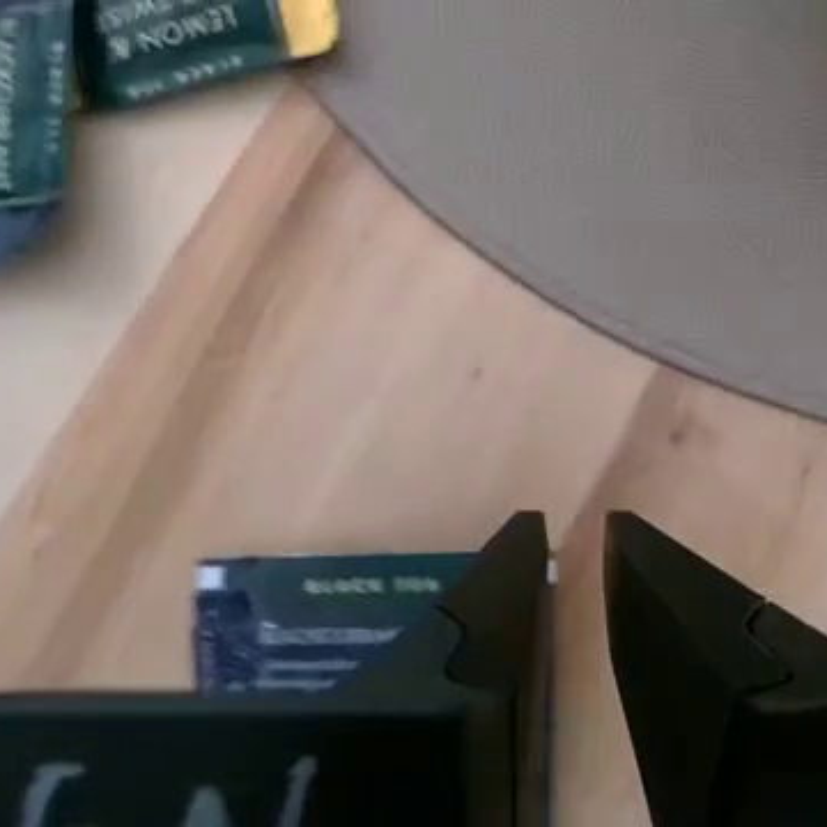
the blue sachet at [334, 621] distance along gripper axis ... 1.4 centimetres.
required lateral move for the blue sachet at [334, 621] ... Left.
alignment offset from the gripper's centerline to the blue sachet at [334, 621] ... Left: 4.1 centimetres, down: 2.3 centimetres.
